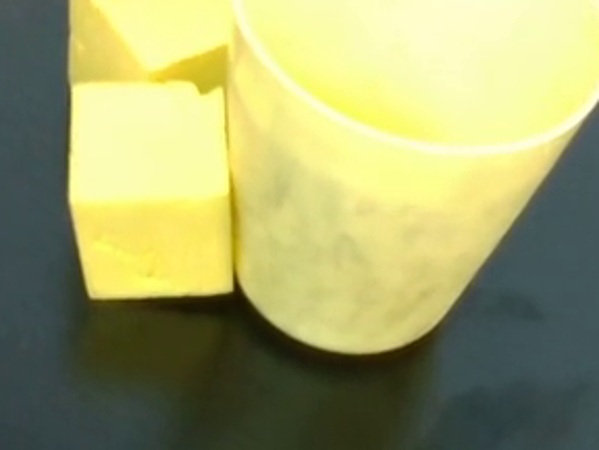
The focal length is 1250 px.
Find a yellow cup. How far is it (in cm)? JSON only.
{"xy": [421, 48], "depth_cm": 31.4}
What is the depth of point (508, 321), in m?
0.34
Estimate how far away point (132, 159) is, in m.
0.29
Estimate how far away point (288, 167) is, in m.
0.27
